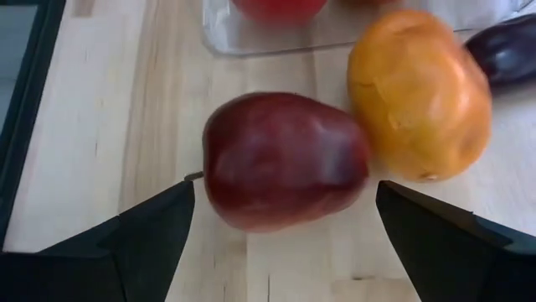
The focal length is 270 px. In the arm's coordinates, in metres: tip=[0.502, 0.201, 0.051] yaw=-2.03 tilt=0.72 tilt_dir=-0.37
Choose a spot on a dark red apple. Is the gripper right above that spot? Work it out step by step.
Dark red apple: at (285, 159)
Spot straight below the gripper: (292, 194)
Error right in the picture ≈ -0.002 m
Error up in the picture ≈ 0.011 m
Picture right, in the arm's axes = (cos(yaw), sin(yaw)) = (cos(-2.03), sin(-2.03)) = (-0.443, -0.896)
Picture up, in the arm's axes = (-sin(yaw), cos(yaw)) = (0.896, -0.443)
Move = error right × picture right + error up × picture up = -0.002 × (-0.443, -0.896) + 0.011 × (0.896, -0.443) = (0.011, -0.003) m
New position = tip + move = (0.502, 0.201) + (0.011, -0.003) = (0.513, 0.198) m
Distance to move = √(0.011² + (-0.003)²) = 0.011 m
Lined up (within 0.02 m)? 0.011 < 0.02, so yes
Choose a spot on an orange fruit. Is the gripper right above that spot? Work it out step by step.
Orange fruit: at (420, 92)
Spot straight below the gripper: (292, 194)
Error right in the picture ≈ 0.054 m
Error up in the picture ≈ 0.040 m
Picture right, in the arm's axes = (cos(yaw), sin(yaw)) = (cos(-2.03), sin(-2.03)) = (-0.443, -0.896)
Picture up, in the arm's axes = (-sin(yaw), cos(yaw)) = (0.896, -0.443)
Move = error right × picture right + error up × picture up = 0.054 × (-0.443, -0.896) + 0.040 × (0.896, -0.443) = (0.012, -0.066) m
New position = tip + move = (0.502, 0.201) + (0.012, -0.066) = (0.514, 0.135) m
Distance to move = √(0.012² + (-0.066)²) = 0.067 m
Lined up (within 0.02 m)? 0.067 ≥ 0.02, so no
